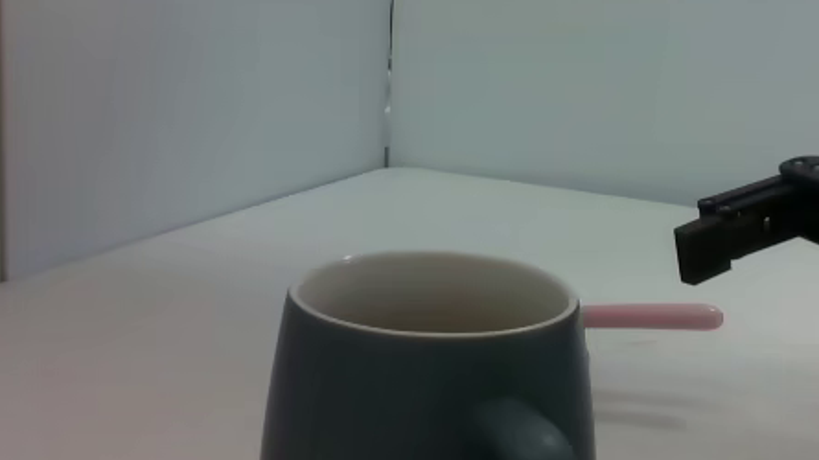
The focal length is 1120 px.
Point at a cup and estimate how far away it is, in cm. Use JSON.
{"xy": [427, 405], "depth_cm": 25.7}
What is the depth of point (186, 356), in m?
0.501
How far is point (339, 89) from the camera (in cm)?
88.7
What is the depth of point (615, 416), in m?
0.450
